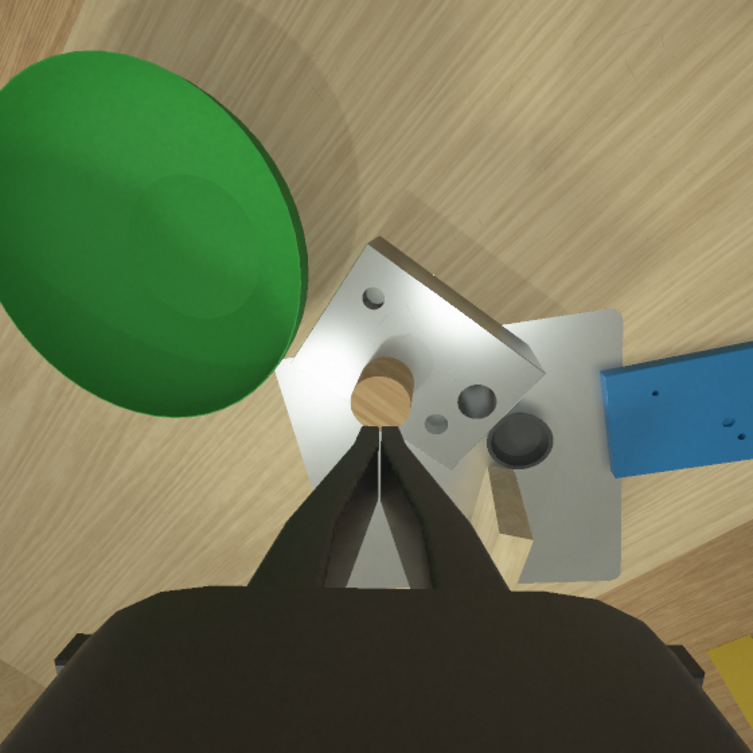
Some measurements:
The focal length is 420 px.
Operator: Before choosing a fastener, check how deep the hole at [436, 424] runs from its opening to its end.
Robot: 1.5 centimetres.
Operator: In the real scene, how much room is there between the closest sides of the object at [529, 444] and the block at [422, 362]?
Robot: 2.3 centimetres.
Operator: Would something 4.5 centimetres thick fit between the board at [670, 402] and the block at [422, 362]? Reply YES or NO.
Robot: YES.
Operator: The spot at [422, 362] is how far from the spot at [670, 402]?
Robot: 22.4 centimetres.
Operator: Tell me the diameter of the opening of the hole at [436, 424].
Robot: 1.9 centimetres.
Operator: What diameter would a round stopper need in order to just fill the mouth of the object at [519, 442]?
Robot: 5.2 centimetres.
